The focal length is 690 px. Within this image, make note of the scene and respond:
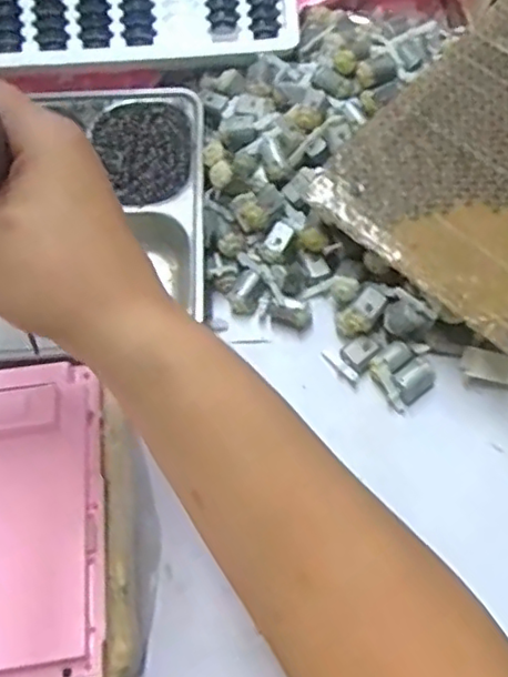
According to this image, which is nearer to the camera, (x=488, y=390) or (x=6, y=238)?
(x=6, y=238)

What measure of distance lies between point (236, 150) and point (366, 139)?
9.8 cm

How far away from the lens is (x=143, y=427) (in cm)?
26.3

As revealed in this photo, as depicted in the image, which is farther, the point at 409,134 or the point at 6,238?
the point at 409,134

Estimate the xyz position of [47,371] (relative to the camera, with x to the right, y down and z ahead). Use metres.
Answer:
(-0.118, 0.017, 0.403)

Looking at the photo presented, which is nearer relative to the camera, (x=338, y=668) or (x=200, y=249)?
(x=338, y=668)

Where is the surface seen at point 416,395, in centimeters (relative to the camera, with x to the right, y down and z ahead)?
(10.4, 3.4, 44.0)

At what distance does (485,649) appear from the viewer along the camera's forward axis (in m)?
0.253

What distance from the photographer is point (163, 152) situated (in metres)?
0.478

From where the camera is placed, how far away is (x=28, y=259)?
238 mm

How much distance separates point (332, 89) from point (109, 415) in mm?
278

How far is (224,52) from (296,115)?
95 millimetres

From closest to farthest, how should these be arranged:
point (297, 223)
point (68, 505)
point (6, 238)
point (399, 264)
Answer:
point (6, 238), point (68, 505), point (399, 264), point (297, 223)

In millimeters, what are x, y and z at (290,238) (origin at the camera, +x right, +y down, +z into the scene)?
(25, -70, 464)

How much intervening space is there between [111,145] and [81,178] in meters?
0.237

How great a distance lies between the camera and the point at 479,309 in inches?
15.79

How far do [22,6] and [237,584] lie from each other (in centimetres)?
44.4

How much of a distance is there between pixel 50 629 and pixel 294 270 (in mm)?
257

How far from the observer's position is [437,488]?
1.416 ft

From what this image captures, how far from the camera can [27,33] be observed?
1.640ft

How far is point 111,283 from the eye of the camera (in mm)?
245

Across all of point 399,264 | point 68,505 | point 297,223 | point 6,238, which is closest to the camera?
point 6,238

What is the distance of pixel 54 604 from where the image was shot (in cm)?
35.3
